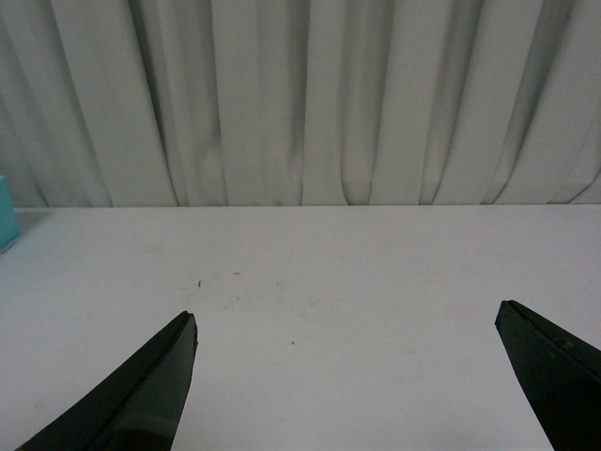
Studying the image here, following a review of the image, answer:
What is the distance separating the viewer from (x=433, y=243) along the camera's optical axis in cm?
61.1

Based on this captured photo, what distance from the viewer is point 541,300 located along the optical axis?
0.484m

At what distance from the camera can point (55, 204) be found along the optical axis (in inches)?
26.35

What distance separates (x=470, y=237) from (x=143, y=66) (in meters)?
0.585

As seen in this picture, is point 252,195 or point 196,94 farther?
point 252,195

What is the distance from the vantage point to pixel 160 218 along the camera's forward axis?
68.5cm

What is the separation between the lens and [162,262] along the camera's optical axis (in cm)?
56.2

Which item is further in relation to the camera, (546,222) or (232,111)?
(546,222)

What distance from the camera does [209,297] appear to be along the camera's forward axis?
1.618ft

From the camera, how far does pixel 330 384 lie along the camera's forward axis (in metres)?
0.377

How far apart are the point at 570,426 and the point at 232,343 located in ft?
1.265

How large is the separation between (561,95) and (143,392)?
2.225ft

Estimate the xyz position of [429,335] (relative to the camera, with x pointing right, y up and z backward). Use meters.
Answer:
(0.149, -0.123, -0.432)

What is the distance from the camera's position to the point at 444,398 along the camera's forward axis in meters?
0.362

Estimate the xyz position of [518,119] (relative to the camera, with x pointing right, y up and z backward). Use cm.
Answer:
(35.0, 17.7, -59.6)

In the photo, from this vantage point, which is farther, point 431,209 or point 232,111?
point 431,209

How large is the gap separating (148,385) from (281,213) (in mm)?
622

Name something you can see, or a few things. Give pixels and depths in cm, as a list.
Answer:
- turquoise bin [7, 211]: 59.2 cm
